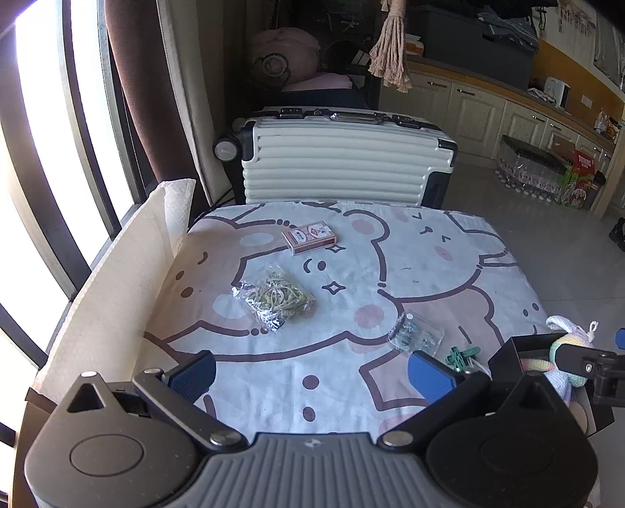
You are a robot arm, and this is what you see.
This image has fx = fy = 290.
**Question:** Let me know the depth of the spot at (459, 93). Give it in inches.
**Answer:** 42.1 inches

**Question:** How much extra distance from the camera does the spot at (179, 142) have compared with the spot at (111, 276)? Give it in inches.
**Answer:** 6.3 inches

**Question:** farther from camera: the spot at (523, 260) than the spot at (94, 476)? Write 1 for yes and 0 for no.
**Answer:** 1

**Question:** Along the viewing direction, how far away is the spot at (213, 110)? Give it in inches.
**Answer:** 21.3 inches

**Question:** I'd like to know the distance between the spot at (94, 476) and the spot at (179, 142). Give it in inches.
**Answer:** 23.0 inches

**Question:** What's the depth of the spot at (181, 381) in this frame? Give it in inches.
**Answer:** 3.9 inches

